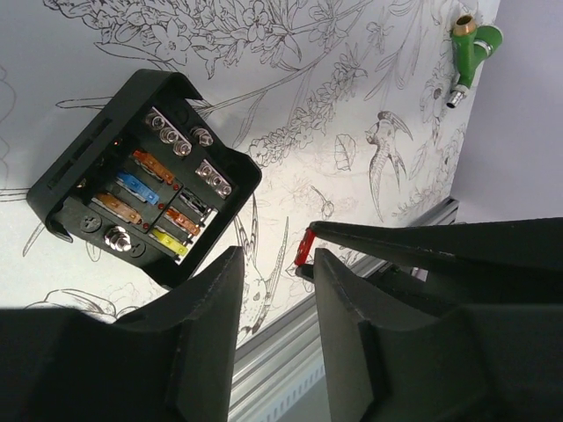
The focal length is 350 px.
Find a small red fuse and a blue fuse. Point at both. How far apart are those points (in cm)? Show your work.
Small red fuse: at (310, 236), depth ≈ 17.4 cm
Blue fuse: at (127, 180), depth ≈ 15.5 cm
Offset across the image ≈ 8.8 cm
Depth offset = 17.4 − 15.5 = 1.9 cm
Distance = √(offset across the image² + depth offset²) = √(8.8² + 1.9²) = 9.0 cm
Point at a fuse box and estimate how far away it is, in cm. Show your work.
Position in the image: (147, 185)
Opposite edges: (86, 126), (215, 241)
Apparent size = √((215 − 86)² + (241 − 126)²) = 173 px
True size ≈ 9.0 cm
Distance = focal length × true size / apparent size = 350 × 9.0 / 173 = 18.2 cm
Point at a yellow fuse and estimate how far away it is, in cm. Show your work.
Position in the image: (163, 237)
Opposite edges: (151, 230), (186, 253)
Apparent size = √((186 − 151)² + (253 − 230)²) = 42 px
True size ≈ 2.2 cm
Distance = focal length × true size / apparent size = 350 × 2.2 / 42 = 18.3 cm
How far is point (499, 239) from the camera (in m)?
0.136
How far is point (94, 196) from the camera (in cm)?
15.3
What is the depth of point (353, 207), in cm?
38.5
